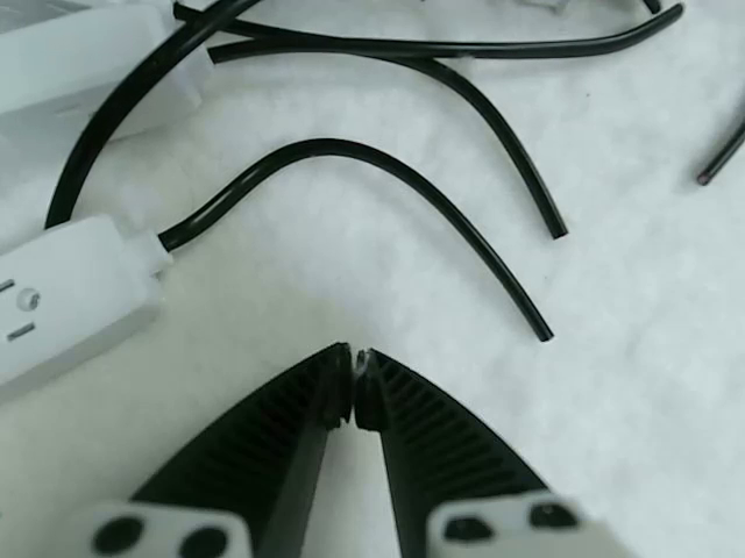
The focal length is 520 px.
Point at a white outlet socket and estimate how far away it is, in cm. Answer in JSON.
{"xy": [64, 297], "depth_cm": 12.4}
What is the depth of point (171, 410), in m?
0.137
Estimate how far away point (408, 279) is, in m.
0.138
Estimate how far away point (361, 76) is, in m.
0.143
